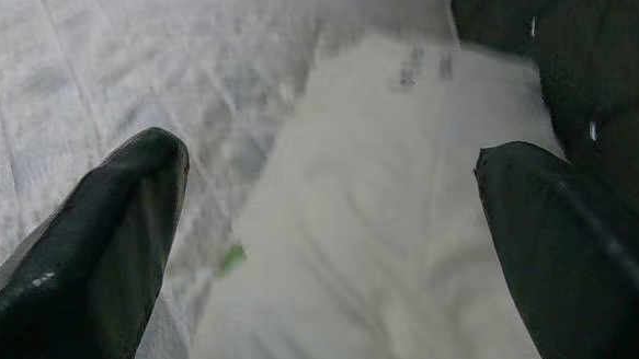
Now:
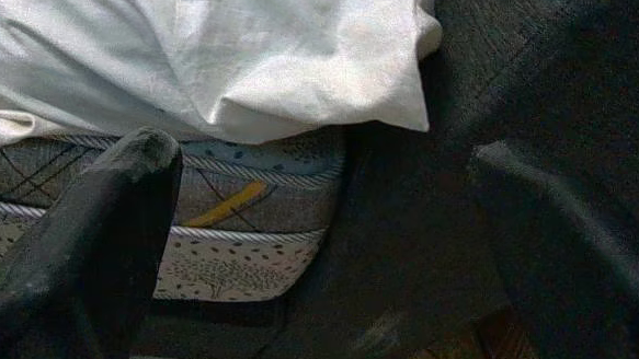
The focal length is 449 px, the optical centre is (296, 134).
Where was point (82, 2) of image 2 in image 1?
out of view
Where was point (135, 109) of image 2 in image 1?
out of view
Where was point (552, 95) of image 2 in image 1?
out of view
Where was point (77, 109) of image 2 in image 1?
out of view
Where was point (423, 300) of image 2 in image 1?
out of view
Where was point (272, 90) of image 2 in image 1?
out of view
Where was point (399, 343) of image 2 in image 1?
out of view
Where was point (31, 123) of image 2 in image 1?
out of view
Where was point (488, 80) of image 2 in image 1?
out of view
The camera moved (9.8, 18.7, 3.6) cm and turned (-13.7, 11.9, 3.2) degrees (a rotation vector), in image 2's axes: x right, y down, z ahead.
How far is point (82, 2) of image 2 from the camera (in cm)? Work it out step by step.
Match in image 1: out of view, so can't triangulate
Depth by eye ≈ 26.9 cm
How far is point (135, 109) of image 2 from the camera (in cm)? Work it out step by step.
Match in image 1: out of view, so can't triangulate
Depth by eye ≈ 29.7 cm
